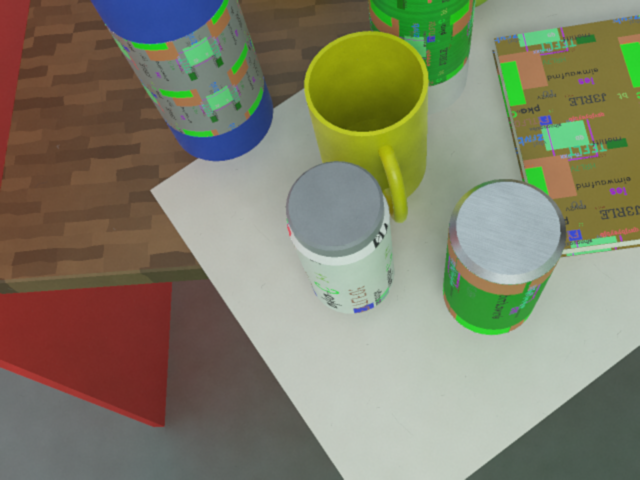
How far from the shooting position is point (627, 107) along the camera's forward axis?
1.776 feet

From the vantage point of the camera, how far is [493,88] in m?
0.582

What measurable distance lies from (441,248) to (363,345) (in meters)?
0.095

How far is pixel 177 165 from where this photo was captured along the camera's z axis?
0.593m

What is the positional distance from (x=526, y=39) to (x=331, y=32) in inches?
6.54

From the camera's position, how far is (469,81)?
587mm

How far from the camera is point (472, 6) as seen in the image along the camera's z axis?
49.1cm

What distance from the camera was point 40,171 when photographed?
60.9 cm

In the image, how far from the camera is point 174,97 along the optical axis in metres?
0.504

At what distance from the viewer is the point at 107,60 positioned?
2.116ft

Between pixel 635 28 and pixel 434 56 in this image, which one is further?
pixel 635 28

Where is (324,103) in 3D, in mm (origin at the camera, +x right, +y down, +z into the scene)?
(3, -101, 524)

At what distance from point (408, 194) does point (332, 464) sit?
78.2 centimetres

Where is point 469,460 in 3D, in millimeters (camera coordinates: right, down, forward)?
(100, 148, 476)

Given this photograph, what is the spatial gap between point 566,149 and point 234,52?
25.6 cm

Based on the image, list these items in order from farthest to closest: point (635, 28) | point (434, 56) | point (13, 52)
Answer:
point (13, 52) → point (635, 28) → point (434, 56)

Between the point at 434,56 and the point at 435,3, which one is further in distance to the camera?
the point at 434,56
